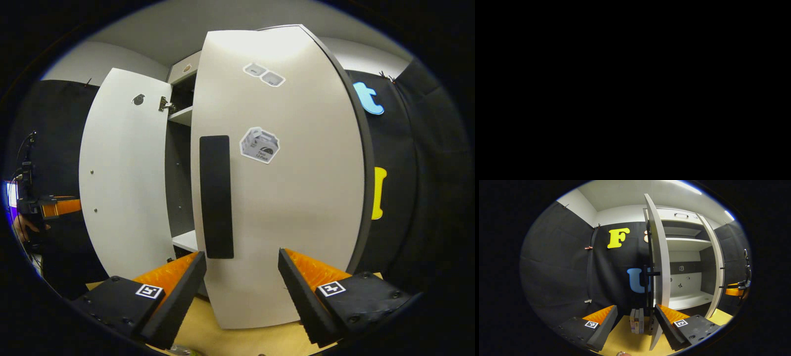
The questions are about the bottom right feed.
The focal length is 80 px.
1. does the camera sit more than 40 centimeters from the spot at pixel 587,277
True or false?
True
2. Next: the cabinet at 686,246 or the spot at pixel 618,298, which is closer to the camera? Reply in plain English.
Between the cabinet at 686,246 and the spot at pixel 618,298, the one closer to the camera is the cabinet at 686,246.
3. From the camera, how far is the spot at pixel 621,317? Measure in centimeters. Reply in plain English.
Measured from the camera, the spot at pixel 621,317 is 85.1 centimeters away.
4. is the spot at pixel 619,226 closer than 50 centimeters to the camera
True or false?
False
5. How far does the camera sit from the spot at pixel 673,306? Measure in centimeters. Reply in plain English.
From the lens, the spot at pixel 673,306 is about 39.4 centimeters away.
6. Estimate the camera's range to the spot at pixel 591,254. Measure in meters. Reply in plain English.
From where the picture was taken, the spot at pixel 591,254 is about 0.839 meters away.
